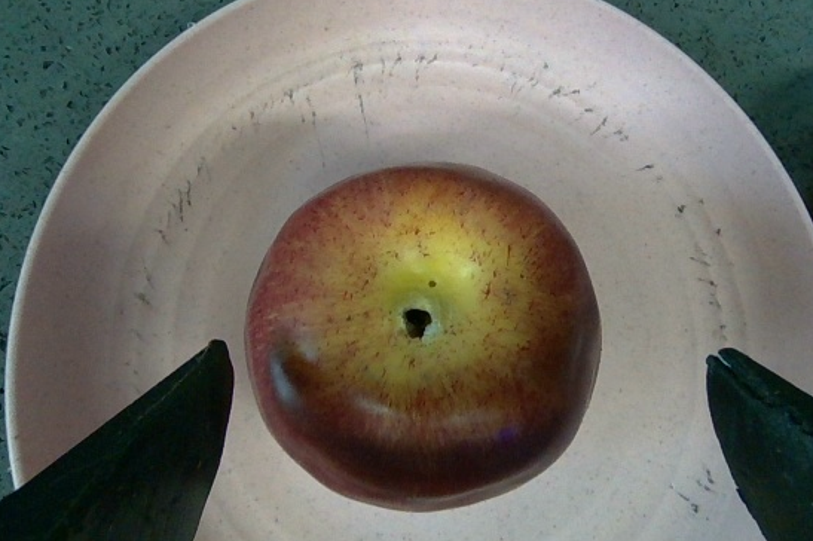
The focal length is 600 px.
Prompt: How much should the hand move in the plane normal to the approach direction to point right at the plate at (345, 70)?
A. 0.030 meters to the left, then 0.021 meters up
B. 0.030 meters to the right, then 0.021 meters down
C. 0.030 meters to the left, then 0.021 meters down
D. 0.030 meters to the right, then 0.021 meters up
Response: A

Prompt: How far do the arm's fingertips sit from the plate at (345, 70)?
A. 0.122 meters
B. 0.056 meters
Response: A

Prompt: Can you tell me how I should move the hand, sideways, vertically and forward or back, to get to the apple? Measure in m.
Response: 0.007 meters to the left, then 0.001 meters up, then 0.009 meters forward

